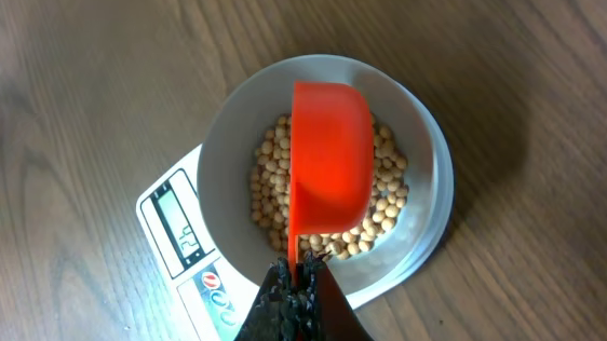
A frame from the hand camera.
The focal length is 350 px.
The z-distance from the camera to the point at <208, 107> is 11.4 in.
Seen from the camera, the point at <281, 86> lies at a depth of 7.6 in.
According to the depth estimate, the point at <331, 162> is 4.2 in from the camera.
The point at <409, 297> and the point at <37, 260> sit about 13.4 in from each other.
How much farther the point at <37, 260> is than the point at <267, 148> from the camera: 4.4 in.
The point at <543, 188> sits 8.4 in from the camera.
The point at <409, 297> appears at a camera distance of 9.0 in.
